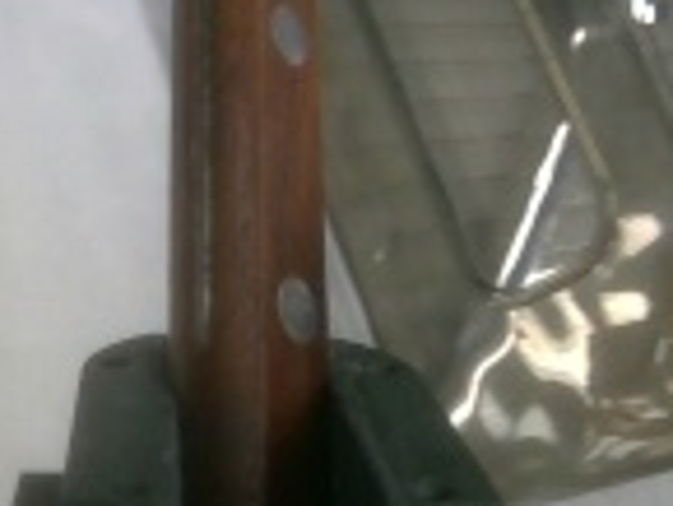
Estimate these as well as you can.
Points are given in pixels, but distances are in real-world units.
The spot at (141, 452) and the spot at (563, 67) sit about 11 centimetres from each other.
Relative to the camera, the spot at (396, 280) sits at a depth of 20 centimetres.
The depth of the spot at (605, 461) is 17 centimetres.
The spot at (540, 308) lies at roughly 17 centimetres from the camera.
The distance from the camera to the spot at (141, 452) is 7 centimetres.
